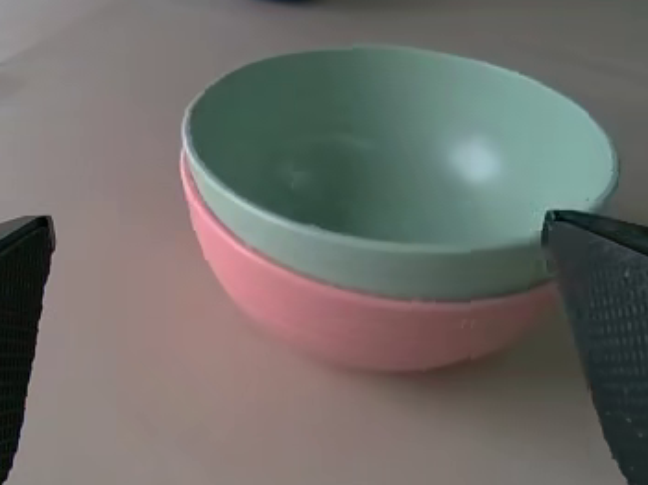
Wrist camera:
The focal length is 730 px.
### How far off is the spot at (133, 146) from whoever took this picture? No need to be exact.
34cm.

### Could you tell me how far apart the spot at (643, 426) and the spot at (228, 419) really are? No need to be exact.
15cm.

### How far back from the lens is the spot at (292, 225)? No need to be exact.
20cm.

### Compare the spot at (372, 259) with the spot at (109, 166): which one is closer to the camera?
The spot at (372, 259).

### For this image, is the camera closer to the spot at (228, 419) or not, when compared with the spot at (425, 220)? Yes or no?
Yes.

